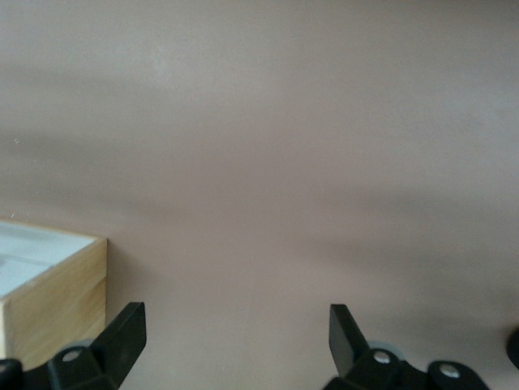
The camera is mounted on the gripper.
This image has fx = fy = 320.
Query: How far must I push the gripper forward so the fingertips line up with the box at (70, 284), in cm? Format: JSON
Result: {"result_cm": 29.8}
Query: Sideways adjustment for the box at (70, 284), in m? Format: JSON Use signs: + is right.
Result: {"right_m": -0.275}
